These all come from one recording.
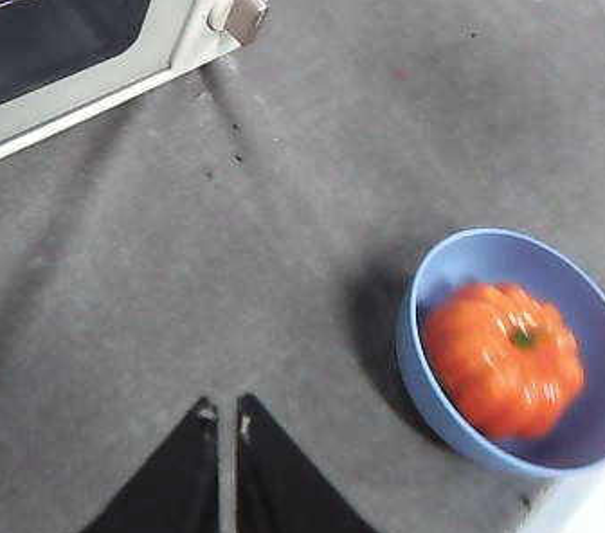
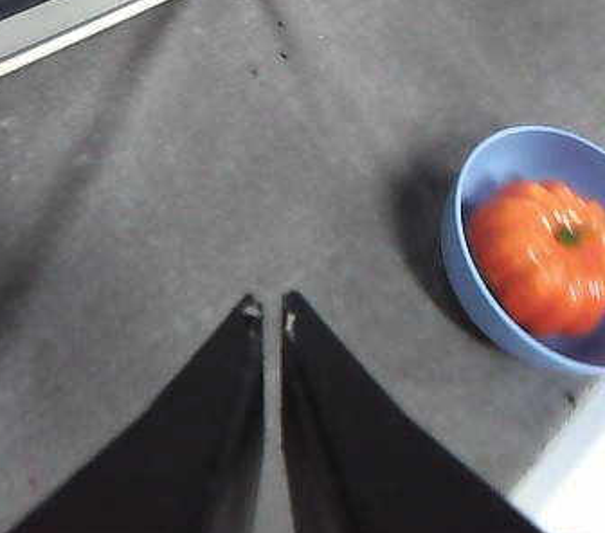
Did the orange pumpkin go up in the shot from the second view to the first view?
no
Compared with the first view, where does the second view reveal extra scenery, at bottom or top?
bottom
